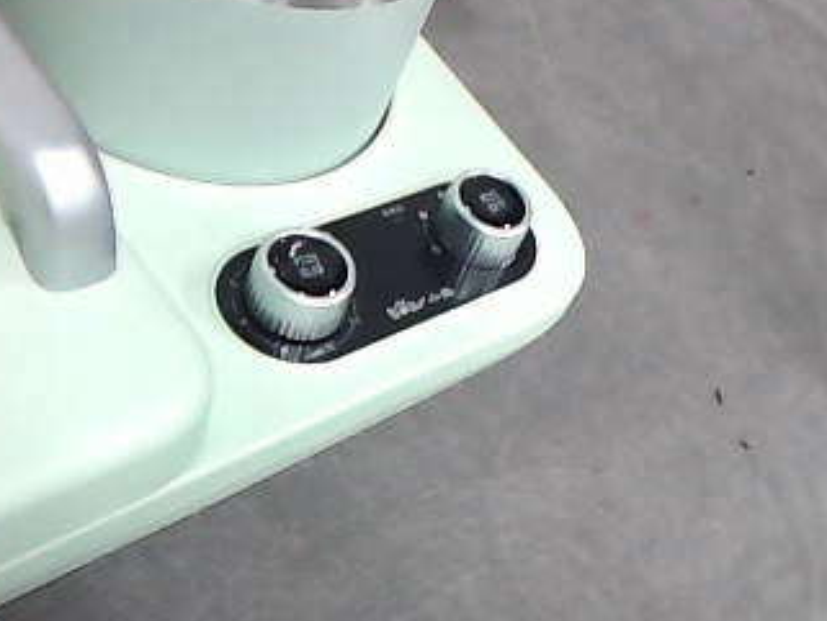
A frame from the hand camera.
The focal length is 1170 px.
### What width must the gripper clear to close on the knob at pixel (302, 274)? I need it in mm. A rough figure will do. Reply in plain English.
The knob at pixel (302, 274): about 35 millimeters.

